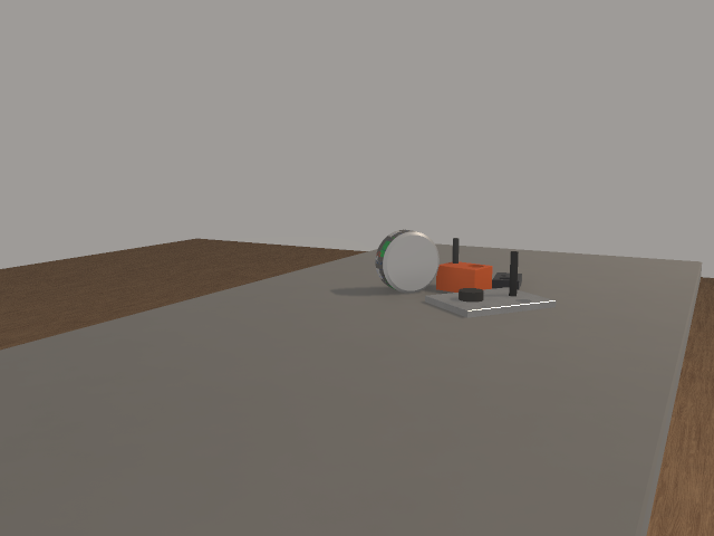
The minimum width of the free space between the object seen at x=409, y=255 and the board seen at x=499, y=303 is 5.0 cm.
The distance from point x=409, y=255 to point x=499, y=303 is 14.7 cm.
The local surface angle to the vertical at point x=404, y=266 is 0°.
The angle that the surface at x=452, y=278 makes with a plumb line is 0°.
